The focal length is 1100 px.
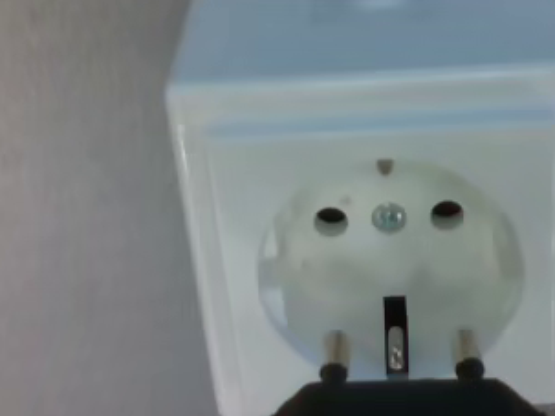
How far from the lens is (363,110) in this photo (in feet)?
0.47

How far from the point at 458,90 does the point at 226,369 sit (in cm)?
5.8

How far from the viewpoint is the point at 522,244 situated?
6.28 inches

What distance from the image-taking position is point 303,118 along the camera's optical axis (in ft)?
0.48

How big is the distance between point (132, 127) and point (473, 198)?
0.07 m

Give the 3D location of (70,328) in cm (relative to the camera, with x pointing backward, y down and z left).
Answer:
(-22.9, 2.4, 4.1)

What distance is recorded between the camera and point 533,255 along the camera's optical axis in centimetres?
16.0

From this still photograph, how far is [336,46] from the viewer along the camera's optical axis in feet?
0.50

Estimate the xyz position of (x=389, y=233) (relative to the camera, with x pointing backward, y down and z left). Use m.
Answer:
(-0.175, 0.004, -0.018)

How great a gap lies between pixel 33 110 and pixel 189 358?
0.06m

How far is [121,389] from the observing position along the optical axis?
237 mm

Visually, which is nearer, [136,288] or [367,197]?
[367,197]

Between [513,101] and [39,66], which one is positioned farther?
[39,66]

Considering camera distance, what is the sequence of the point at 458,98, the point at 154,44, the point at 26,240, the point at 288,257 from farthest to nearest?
the point at 26,240
the point at 154,44
the point at 288,257
the point at 458,98

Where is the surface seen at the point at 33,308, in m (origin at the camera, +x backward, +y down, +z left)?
(-0.227, 0.020, 0.048)

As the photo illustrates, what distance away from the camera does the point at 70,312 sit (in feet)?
0.74

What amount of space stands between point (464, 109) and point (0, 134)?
0.317ft

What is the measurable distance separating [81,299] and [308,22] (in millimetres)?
90

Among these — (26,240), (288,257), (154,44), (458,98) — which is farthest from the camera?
(26,240)

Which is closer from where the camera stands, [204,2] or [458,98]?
[458,98]

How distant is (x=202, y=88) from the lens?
0.15 m

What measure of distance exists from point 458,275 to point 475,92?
40mm

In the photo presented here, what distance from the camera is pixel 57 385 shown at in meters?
0.24
